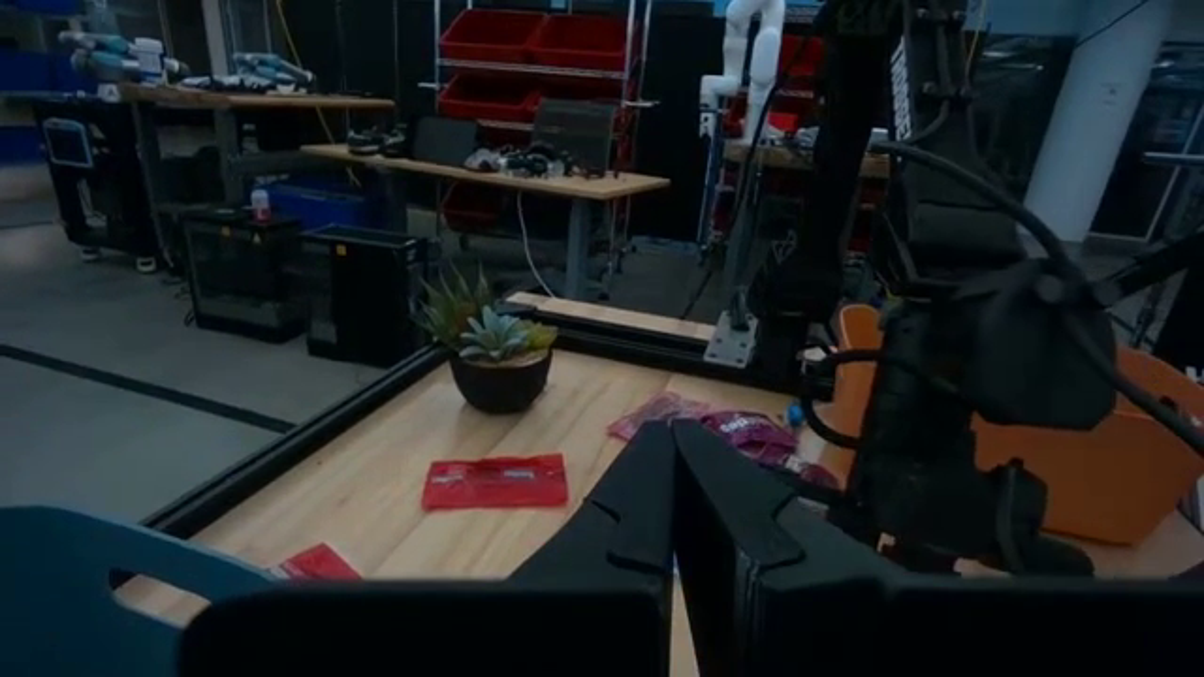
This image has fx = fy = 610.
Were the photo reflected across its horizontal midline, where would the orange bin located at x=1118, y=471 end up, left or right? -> right
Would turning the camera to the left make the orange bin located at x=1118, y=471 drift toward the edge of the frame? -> yes
